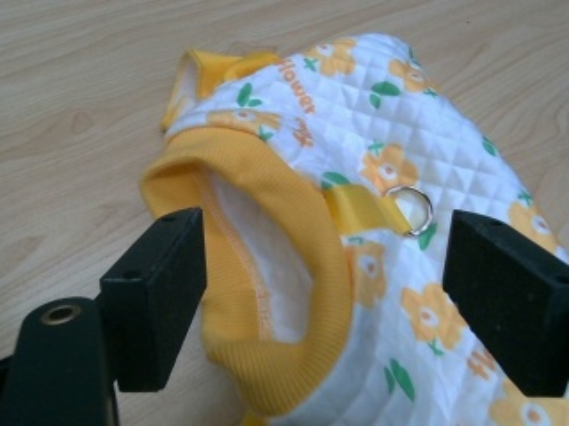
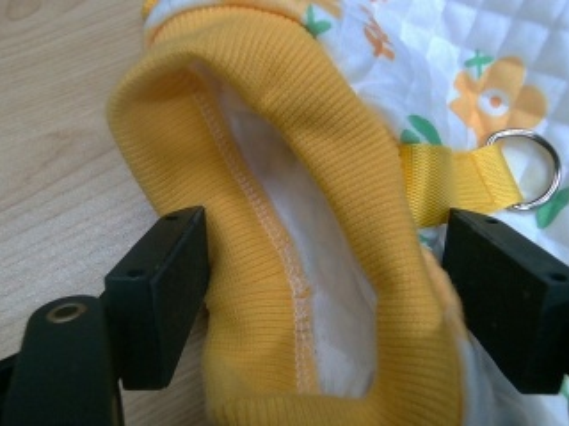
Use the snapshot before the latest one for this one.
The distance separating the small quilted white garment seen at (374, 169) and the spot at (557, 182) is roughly 0.11m.
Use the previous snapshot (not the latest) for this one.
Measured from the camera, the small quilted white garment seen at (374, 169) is 0.19m away.
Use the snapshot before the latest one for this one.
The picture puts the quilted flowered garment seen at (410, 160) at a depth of 0.18m.
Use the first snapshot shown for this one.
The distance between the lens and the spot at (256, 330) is 0.14m.
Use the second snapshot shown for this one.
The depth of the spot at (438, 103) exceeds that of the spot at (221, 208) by 0.03m.
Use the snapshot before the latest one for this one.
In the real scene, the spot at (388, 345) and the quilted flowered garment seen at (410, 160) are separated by 0.09m, point to point.
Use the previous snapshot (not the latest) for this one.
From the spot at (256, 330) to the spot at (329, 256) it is 0.04m.
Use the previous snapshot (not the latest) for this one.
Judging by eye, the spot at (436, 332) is 0.15m from the camera.
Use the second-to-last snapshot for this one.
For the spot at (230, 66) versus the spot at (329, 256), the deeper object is the spot at (230, 66).
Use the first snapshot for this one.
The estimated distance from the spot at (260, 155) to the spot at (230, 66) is 0.08m.
